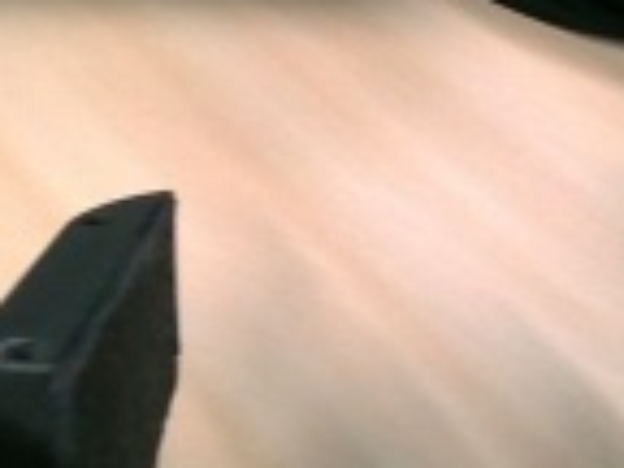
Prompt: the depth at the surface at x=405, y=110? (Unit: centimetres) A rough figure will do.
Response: 15cm.

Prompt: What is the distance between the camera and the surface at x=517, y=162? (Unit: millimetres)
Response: 142mm.

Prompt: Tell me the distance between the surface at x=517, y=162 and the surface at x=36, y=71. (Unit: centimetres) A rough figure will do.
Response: 8cm.

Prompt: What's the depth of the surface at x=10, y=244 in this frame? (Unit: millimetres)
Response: 144mm.

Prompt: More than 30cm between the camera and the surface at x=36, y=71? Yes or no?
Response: No.

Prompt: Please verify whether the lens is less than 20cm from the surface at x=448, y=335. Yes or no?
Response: Yes.

